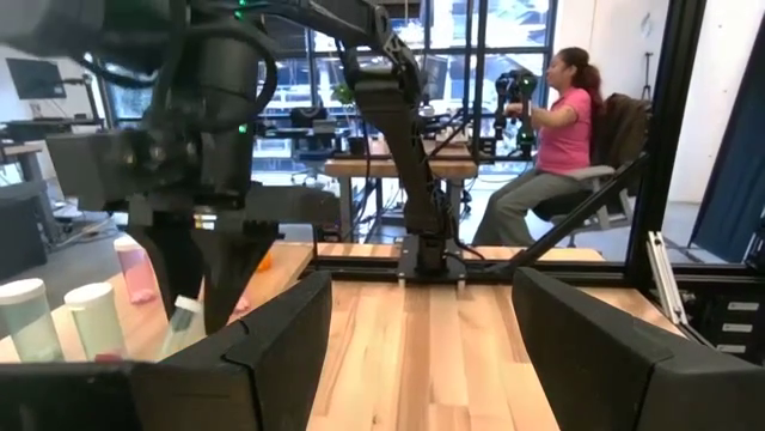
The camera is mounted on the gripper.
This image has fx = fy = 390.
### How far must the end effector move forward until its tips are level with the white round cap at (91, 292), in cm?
Approximately 12.7 centimetres

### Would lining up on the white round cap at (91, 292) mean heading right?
No

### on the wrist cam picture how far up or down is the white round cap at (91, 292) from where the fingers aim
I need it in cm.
7.9 centimetres down

